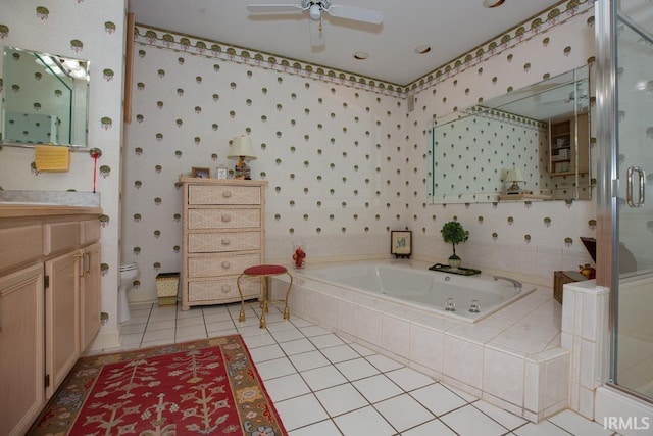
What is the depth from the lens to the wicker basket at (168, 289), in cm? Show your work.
Edge pixels: (167, 272), (167, 305)
Actual size across the line of sight ≈ 32.0 cm
Size in pixels = 305 - 272 = 33 px
Focal length ≈ 310 px
Depth = focal length * actual size / size in pixels = 310 * 32.0 / 33 = 300.6 cm
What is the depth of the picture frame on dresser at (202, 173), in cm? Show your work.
Edge pixels: (191, 172), (210, 173)
Actual size across the line of sight ≈ 19.9 cm
Size in pixels = sqrt((210 - 191)^2 + (173 - 172)^2) = 19 px
Depth = focal length * actual size / size in pixels = 310 * 19.9 / 19 = 324.7 cm
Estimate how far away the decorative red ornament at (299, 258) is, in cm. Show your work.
Edge pixels: (301, 247), (296, 268)
Actual size across the line of sight ≈ 23.8 cm
Size in pixels = sqrt((301 - 296)^2 + (268 - 247)^2) = 22 px
Depth = focal length * actual size / size in pixels = 310 * 23.8 / 22 = 335.4 cm
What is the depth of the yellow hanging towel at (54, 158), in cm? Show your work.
Edge pixels: (34, 158), (70, 158)
Actual size across the line of sight ≈ 23.3 cm
Size in pixels = 70 - 34 = 36 px
Depth = focal length * actual size / size in pixels = 310 * 23.3 / 36 = 200.6 cm
